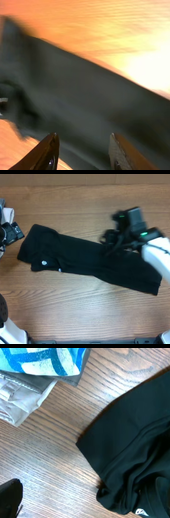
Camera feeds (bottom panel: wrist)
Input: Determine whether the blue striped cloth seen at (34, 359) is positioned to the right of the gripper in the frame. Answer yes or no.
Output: No
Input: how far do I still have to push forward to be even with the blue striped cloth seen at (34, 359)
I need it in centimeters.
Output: Something like 5.3 cm.
